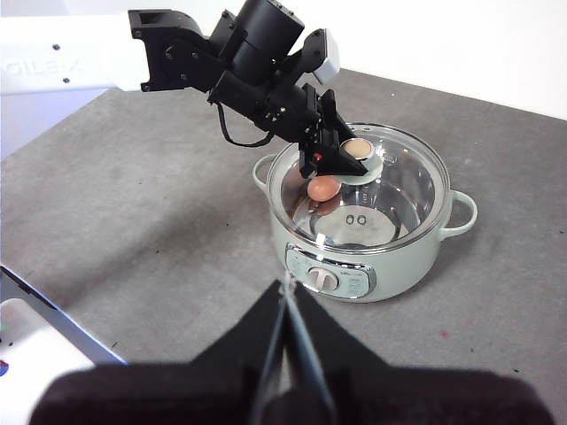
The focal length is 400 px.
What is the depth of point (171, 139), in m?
0.845
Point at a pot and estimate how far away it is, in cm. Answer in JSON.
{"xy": [368, 221], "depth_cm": 61.9}
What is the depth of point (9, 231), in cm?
71.7
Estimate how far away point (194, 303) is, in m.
0.589
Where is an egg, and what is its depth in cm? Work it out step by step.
Location: (323, 188)
Edges: (307, 188), (339, 188)
Size in the image = 339 − 307 = 32 px
Real size ≈ 4.9 cm
Distance from the camera = focal length × real size / size in the image = 400 × 4.9 / 32 = 61.3 cm
